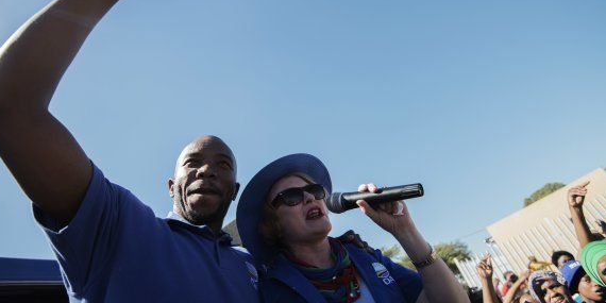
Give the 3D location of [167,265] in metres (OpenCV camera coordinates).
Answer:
(-0.67, 0.56, 1.60)

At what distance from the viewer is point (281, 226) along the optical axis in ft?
8.38

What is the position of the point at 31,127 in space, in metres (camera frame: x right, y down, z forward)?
(-0.92, -0.08, 1.08)

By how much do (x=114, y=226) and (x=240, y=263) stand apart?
2.97 feet

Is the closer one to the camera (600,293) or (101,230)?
(101,230)

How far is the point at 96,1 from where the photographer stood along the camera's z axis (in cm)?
119

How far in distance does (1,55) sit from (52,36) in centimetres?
16

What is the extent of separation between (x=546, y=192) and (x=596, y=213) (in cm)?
3171

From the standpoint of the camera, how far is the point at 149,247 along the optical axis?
1590 millimetres

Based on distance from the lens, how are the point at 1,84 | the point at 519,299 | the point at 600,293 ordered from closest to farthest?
the point at 1,84 < the point at 600,293 < the point at 519,299

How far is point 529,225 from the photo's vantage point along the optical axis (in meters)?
18.9

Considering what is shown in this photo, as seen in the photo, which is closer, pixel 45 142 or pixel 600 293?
pixel 45 142

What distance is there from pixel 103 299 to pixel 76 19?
1160 mm

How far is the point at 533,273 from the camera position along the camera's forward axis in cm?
516

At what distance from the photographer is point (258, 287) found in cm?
214

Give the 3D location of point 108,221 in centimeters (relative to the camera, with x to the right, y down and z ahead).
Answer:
(-87, 32, 146)

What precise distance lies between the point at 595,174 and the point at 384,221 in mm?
21357

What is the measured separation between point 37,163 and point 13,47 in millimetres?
386

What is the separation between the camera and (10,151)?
1072 millimetres

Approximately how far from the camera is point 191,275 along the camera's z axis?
164cm

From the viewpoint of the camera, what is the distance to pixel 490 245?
20.6m

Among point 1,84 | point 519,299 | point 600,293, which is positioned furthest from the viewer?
point 519,299

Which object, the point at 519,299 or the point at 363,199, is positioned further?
the point at 519,299
